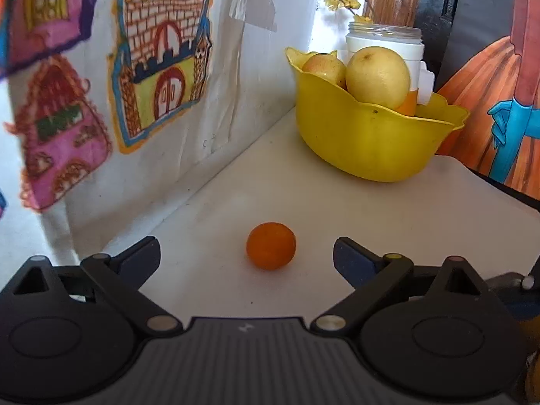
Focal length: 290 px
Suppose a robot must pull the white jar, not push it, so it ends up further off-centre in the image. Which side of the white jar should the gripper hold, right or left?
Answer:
right
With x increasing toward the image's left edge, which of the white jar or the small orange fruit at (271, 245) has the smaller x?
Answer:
the white jar
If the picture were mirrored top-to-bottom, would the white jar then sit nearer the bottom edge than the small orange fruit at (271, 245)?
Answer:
yes
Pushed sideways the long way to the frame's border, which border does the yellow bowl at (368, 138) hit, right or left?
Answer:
left
